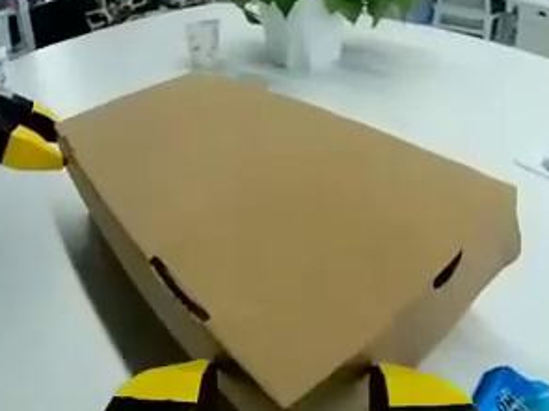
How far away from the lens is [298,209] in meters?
0.15

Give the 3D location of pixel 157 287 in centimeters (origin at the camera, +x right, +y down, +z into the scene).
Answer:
(-4.3, 3.0, 13.9)

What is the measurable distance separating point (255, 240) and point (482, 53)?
849mm

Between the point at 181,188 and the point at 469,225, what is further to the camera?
the point at 181,188

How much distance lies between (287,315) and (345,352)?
0.068 ft

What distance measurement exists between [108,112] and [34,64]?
1.03 meters

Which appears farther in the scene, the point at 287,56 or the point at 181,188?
the point at 287,56

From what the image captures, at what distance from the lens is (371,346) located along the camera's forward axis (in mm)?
106

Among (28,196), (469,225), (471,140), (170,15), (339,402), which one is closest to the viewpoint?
(339,402)

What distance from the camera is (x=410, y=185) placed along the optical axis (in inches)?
6.21

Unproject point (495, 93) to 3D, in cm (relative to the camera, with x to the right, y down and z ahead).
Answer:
(34.8, -17.2, 53.2)

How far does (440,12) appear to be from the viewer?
2733 millimetres

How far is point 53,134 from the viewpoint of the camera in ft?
0.94

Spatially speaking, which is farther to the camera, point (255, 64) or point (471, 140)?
point (255, 64)

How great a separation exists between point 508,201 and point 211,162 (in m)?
0.14

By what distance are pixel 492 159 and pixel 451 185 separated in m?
0.27

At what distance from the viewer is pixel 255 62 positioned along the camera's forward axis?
0.71 metres

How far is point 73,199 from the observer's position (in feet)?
1.18

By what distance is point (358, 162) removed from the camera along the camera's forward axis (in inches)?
6.89

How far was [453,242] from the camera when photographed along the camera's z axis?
0.424 ft

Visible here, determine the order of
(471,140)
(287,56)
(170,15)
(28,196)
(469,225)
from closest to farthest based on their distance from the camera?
(469,225) < (28,196) < (471,140) < (287,56) < (170,15)

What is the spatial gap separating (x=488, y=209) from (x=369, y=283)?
6.4cm

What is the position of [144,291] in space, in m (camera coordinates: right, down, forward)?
(-0.057, 0.038, 0.163)
